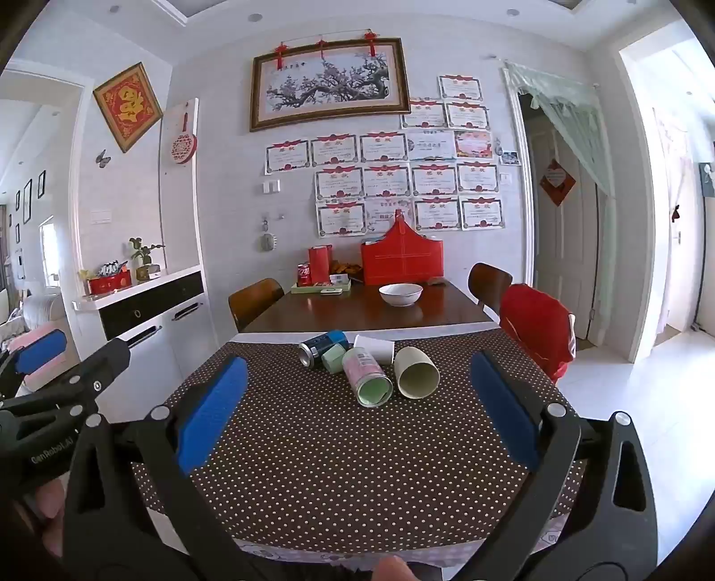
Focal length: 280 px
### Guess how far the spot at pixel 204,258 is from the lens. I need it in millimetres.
1656 mm.

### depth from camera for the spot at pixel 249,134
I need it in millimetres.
1477 mm.

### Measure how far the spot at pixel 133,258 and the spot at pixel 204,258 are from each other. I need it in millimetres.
515 mm.

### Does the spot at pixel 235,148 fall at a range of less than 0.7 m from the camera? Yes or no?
No.

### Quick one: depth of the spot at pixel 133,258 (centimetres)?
127.1 cm.

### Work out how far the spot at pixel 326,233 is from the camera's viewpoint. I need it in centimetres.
158.0 cm.

